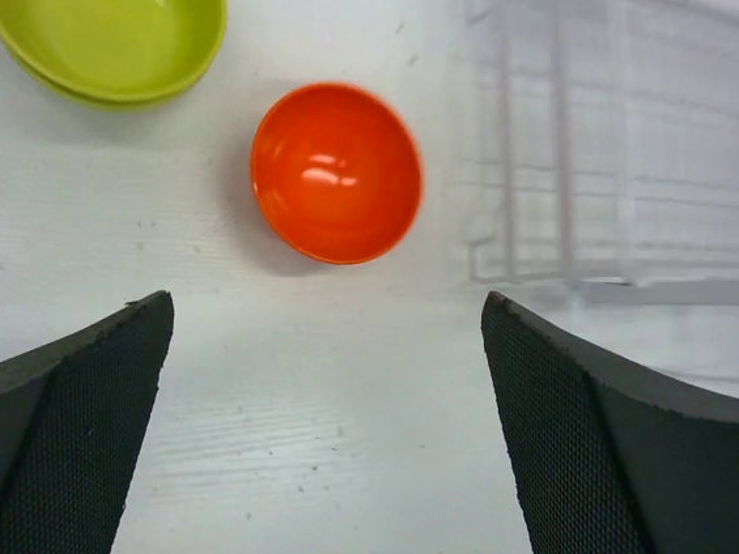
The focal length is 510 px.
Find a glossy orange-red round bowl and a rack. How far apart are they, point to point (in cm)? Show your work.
Glossy orange-red round bowl: pixel (336, 167), depth ≈ 33.9 cm
Rack: pixel (619, 169), depth ≈ 48.3 cm
Difference in the image plane ≈ 26.6 cm
Depth difference = 48.3 - 33.9 = 14.4 cm
Straight-line distance = √(difference in the image plane² + depth difference²) = √(26.6² + 14.4²) = 30.2 cm
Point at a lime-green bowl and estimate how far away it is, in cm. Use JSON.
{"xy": [110, 11], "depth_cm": 29.1}
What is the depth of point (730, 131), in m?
0.556
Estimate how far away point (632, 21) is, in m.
0.509
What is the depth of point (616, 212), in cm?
47.5
